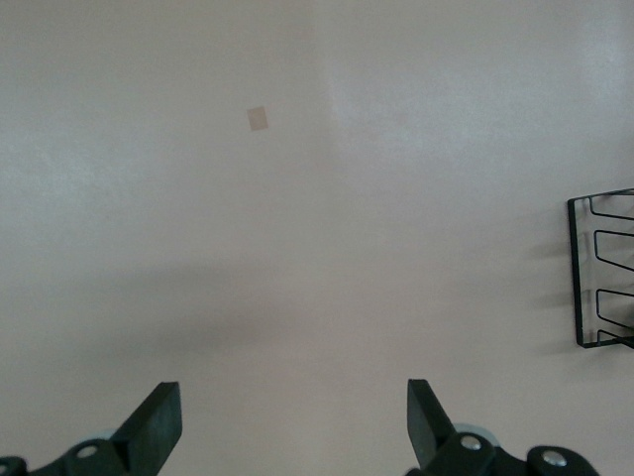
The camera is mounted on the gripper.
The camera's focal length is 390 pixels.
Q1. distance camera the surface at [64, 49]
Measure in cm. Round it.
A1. 51 cm.

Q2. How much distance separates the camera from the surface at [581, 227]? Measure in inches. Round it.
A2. 22 in.

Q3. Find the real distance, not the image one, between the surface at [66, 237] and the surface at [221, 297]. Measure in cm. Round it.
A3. 23 cm.

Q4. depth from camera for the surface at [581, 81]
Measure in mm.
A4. 526 mm.

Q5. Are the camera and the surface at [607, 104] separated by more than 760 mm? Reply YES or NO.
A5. NO.

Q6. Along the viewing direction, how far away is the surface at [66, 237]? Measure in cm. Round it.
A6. 54 cm.

